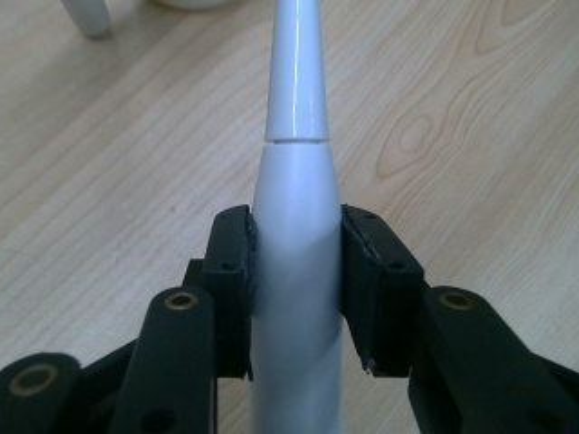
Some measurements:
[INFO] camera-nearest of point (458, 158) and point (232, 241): point (232, 241)
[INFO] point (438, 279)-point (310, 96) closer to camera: point (310, 96)
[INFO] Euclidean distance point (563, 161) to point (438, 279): 9.8 cm
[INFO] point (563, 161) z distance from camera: 21.9 cm
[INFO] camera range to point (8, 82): 17.9 cm
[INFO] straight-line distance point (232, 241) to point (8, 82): 17.2 cm
